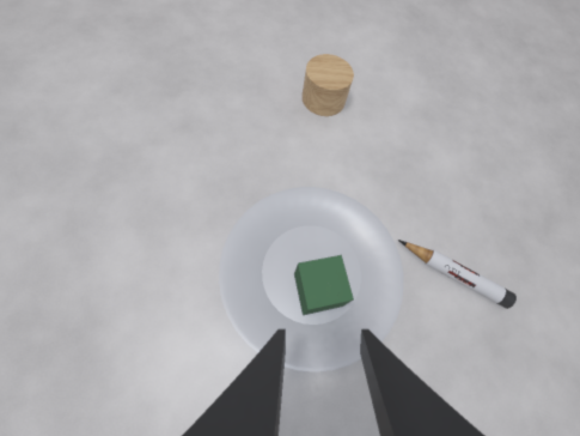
Prompt: Quick one: depth of pixel (243,353)? Roughly is fine.
Response: 24cm.

Prompt: Guess how far the block at (322,284) is from the lens. Roughly is fine.
Response: 23cm.

Prompt: What is the distance between the marker at (463,276) and the block at (322,284), measured point to point? Roughly is fine.
Response: 13cm.

